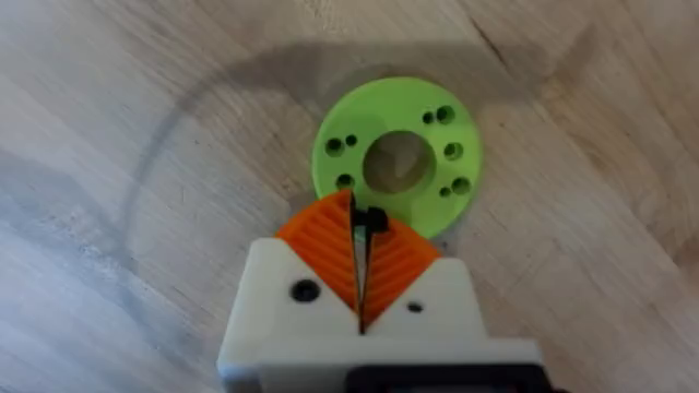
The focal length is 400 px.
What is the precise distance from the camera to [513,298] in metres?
0.25

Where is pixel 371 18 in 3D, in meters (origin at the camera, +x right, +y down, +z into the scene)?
(0.009, -0.087, 0.201)

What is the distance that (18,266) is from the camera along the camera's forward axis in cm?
21.8

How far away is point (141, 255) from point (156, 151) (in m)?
0.06

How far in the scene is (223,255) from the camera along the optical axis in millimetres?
227

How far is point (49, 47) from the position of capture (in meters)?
0.19

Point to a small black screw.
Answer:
[369,222]

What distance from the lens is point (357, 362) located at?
0.11 m

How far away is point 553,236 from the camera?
0.797 feet

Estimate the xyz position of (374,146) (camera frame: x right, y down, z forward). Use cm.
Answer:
(1.1, -2.4, 21.6)

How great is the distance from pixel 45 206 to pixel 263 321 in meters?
0.16

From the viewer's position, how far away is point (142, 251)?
0.22 metres

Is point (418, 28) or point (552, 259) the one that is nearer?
point (418, 28)

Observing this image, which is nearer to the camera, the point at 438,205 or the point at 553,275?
the point at 438,205

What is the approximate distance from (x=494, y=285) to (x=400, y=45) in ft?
0.51

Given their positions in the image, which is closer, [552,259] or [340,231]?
[340,231]

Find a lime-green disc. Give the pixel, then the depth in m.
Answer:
(395,164), 0.218 m

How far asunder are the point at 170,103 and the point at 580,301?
27.1cm

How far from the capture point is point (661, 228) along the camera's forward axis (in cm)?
24.8
